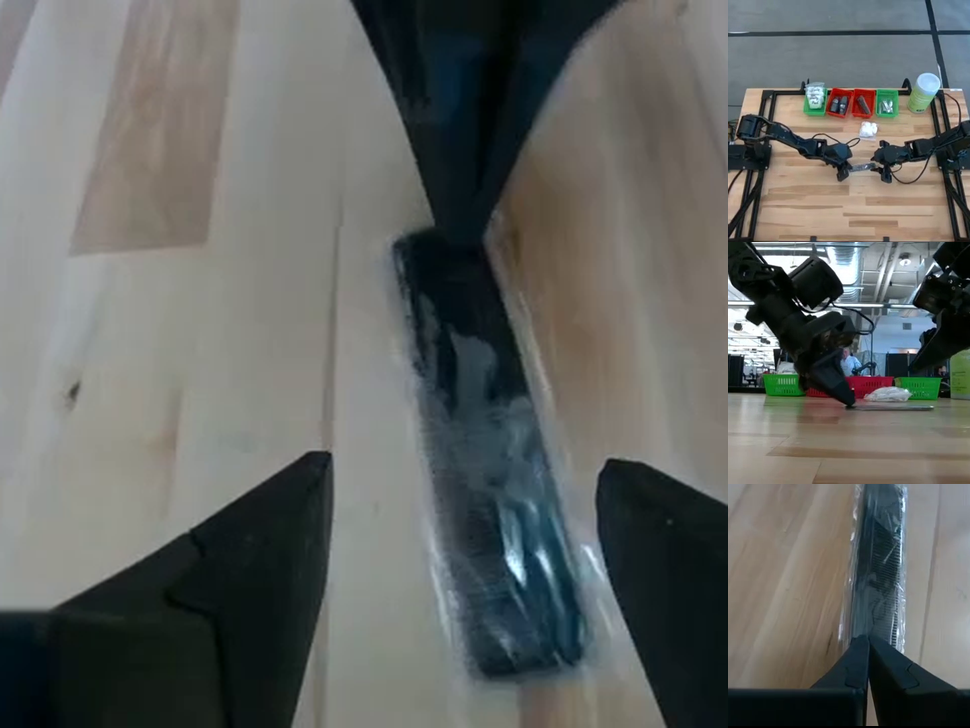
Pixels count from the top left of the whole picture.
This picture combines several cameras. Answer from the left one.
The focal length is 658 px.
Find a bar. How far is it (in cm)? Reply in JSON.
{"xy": [488, 486], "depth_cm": 16.5}
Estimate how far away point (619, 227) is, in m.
0.196
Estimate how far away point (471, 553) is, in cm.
15.9
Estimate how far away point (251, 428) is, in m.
0.179
